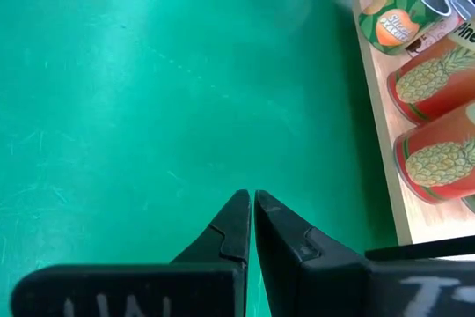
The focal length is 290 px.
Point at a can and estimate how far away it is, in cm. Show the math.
Position in the image: (454, 153)
Opposite edges: (451, 112), (472, 194)
Size in pixels = √((472 − 451)² + (194 − 112)²) = 85 px
True size ≈ 6.0 cm
Distance = focal length × true size / size in pixels = 290 × 6.0 / 85 = 20.5 cm
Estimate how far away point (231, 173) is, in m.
0.220
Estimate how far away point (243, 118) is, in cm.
24.7
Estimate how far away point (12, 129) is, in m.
0.171
